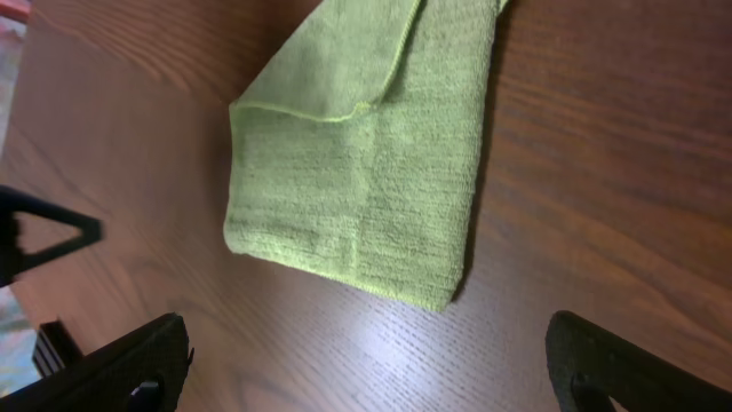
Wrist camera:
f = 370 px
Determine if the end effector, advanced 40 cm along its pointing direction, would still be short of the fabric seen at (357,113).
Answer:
nope
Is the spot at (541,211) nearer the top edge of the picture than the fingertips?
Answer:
yep
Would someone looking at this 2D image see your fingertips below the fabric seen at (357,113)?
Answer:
yep
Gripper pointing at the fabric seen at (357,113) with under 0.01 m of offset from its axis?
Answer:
nope
